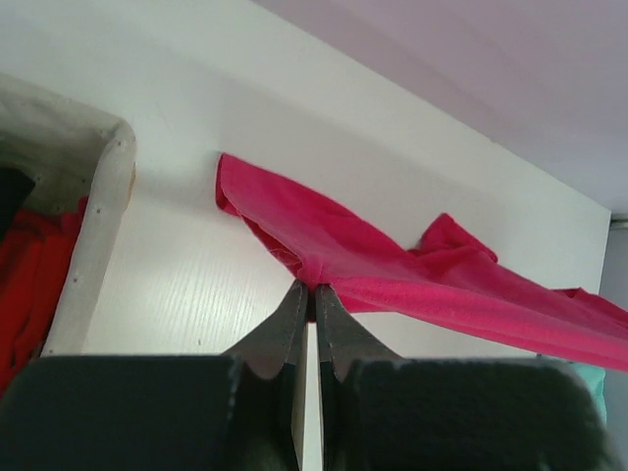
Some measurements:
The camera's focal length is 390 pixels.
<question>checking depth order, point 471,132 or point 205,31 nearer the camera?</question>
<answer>Point 205,31</answer>
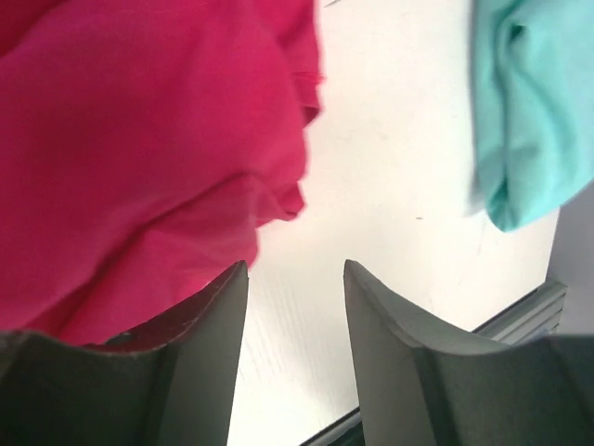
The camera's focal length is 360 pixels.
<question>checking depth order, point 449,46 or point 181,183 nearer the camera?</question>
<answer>Point 181,183</answer>
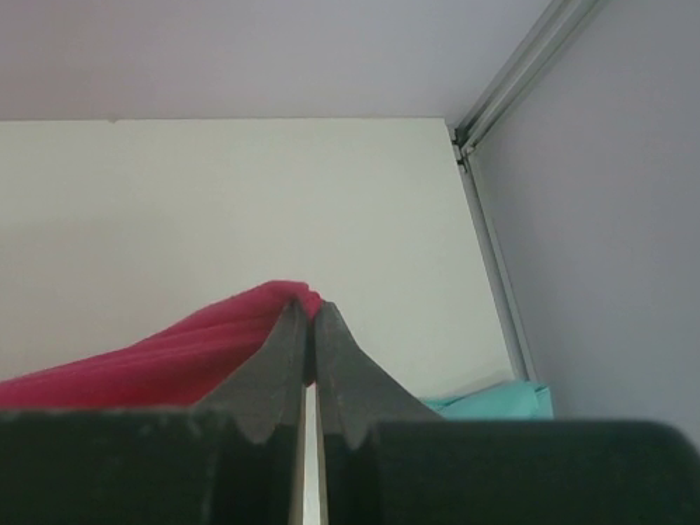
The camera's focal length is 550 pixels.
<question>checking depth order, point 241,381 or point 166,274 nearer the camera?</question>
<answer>Point 241,381</answer>
